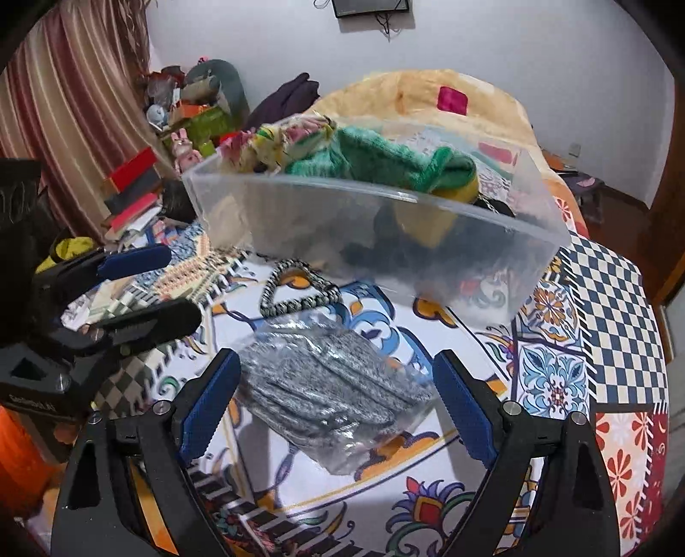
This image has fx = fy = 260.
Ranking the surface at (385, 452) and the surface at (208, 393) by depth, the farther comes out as the surface at (385, 452).
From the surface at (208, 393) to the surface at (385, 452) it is 3.3 inches.
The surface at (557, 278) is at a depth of 6.3 inches.
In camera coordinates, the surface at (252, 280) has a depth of 7.6 inches.
